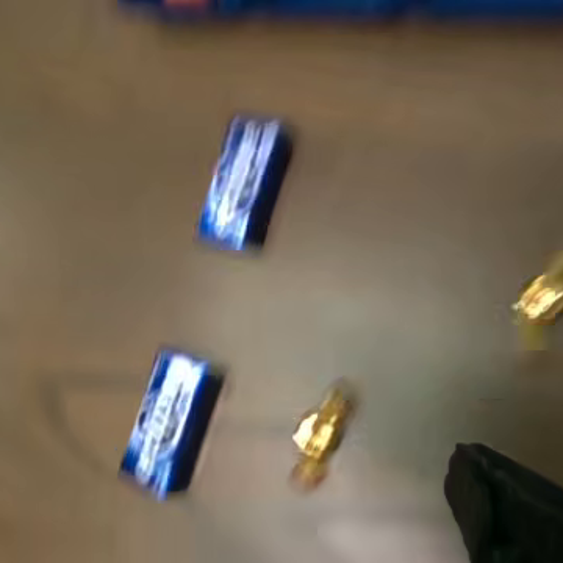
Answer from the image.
How far are the tips of the gripper jaws from the blue candies?
=> 19.1 centimeters
